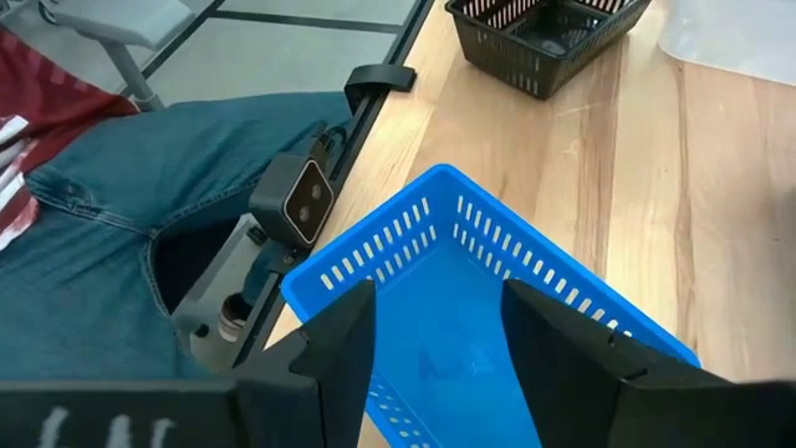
| sideways move to the black basket @ 560,31 | Right by 14cm. |
| the blue basket @ 440,243 left/right of gripper | Right. |
| EE vertical move in image to aim at the black basket @ 560,31 | Up. |
